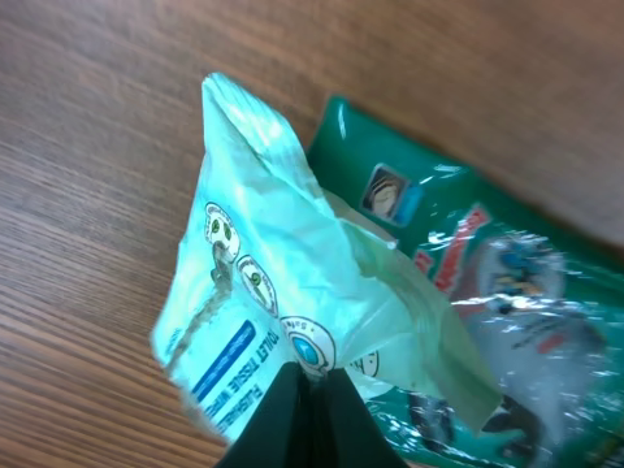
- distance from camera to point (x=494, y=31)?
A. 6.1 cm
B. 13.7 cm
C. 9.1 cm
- B.
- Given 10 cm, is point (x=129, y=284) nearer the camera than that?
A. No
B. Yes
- A.
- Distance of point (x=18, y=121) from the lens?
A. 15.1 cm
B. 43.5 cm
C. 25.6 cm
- A.
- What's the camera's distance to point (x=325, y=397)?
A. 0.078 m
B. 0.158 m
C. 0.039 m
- A.
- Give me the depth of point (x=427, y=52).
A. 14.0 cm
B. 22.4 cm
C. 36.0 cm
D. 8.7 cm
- A.
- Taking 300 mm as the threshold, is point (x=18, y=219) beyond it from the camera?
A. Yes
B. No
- B.
